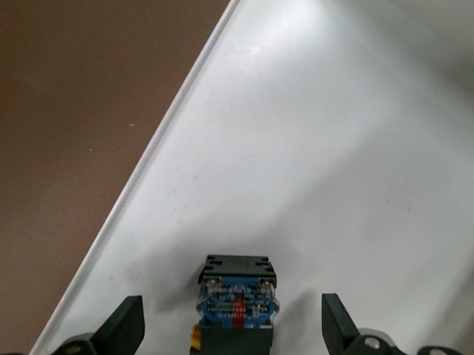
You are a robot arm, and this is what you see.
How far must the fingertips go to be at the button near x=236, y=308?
1.2 inches
